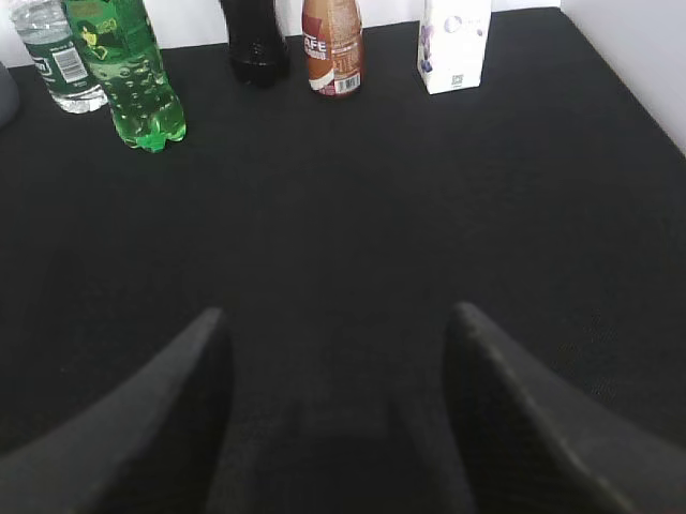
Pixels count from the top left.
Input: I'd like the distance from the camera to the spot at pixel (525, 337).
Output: The spot at pixel (525, 337) appears at a camera distance of 32.8 centimeters.
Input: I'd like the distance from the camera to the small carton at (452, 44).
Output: The small carton at (452, 44) appears at a camera distance of 46.0 centimeters.
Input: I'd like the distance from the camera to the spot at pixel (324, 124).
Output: The spot at pixel (324, 124) appears at a camera distance of 47.6 centimeters.
